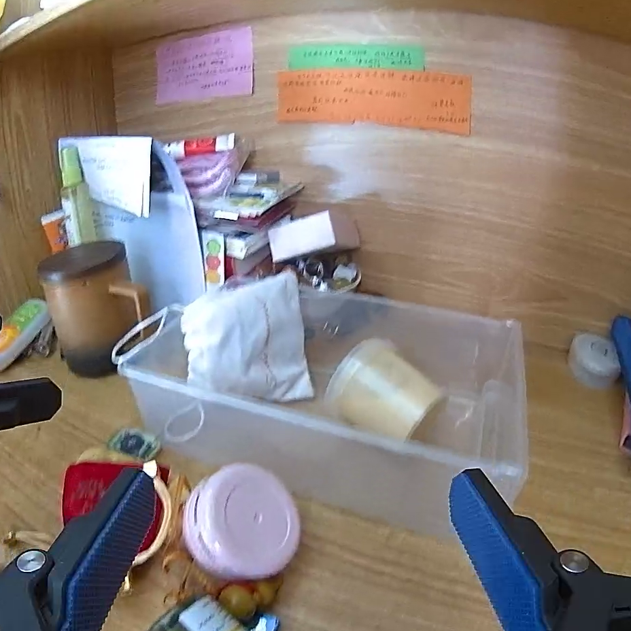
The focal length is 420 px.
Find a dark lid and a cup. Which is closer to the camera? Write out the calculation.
Dark lid: at (77, 261), depth ≈ 33.4 cm
Cup: at (376, 389), depth ≈ 26.6 cm
Compare the depths: 26.6 < 33.4
Answer: cup
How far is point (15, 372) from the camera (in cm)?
39.1
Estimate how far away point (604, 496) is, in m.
0.245
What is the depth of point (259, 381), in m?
0.327
